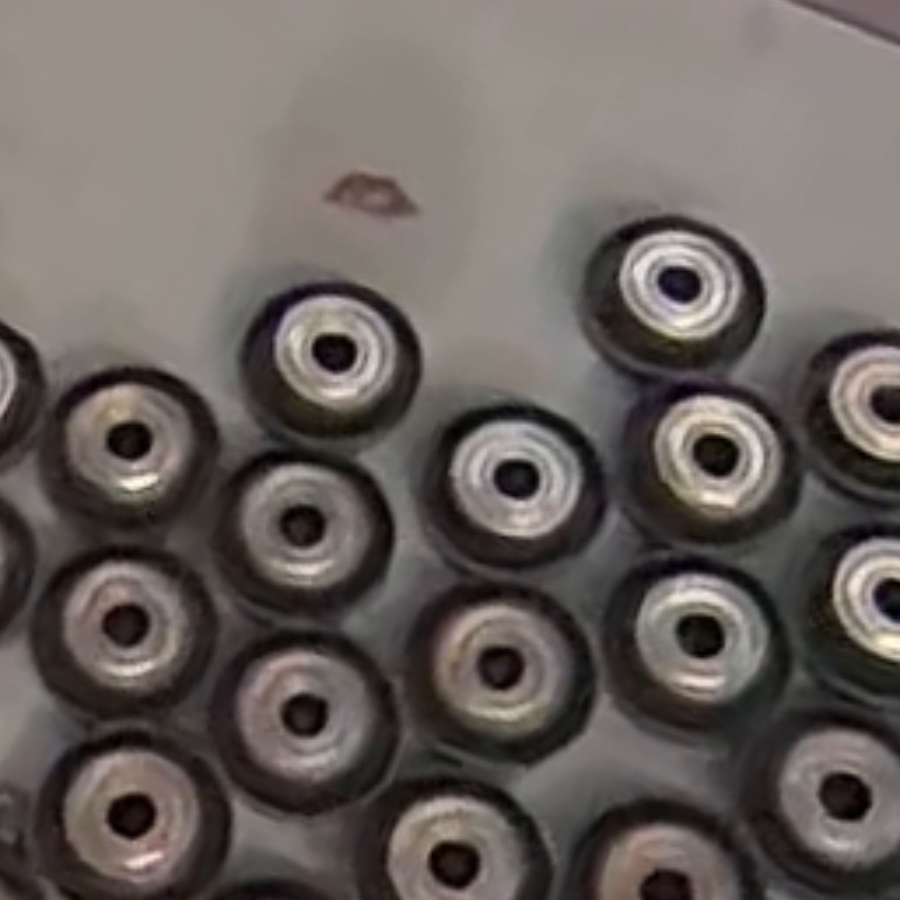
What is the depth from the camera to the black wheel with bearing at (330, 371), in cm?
41.2
